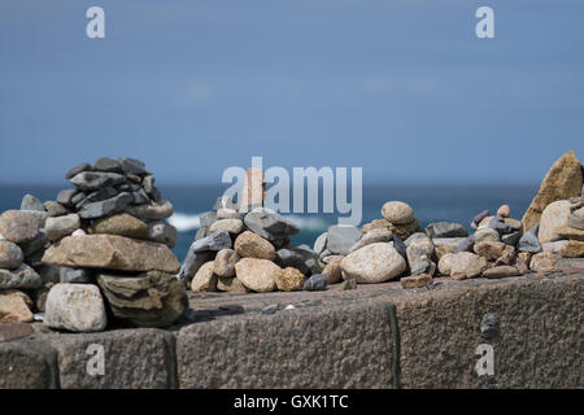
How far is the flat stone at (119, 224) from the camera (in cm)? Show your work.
Endpoints: (93, 221), (149, 228)
Real size ≈ 35.0 cm
Apparent size = sqrt((149 - 93)^2 + (228 - 221)^2) = 56 px
Focal length ≈ 750 px
Depth = focal length * real size / apparent size = 750 * 35.0 / 56 = 468.8 cm
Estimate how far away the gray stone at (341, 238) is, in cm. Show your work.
Endpoints: (326, 236), (361, 236)
Real size ≈ 32.9 cm
Apparent size = 361 - 326 = 35 px
Depth = focal length * real size / apparent size = 750 * 32.9 / 35 = 705.0 cm
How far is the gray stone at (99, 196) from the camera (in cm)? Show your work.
Endpoints: (75, 205), (117, 189)
Real size ≈ 28.9 cm
Apparent size = sqrt((117 - 75)^2 + (205 - 189)^2) = 45 px
Depth = focal length * real size / apparent size = 750 * 28.9 / 45 = 481.7 cm
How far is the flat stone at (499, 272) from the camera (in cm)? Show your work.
Endpoints: (482, 274), (520, 271)
Real size ≈ 30.2 cm
Apparent size = sqrt((520 - 482)^2 + (274 - 271)^2) = 38 px
Depth = focal length * real size / apparent size = 750 * 30.2 / 38 = 596.1 cm
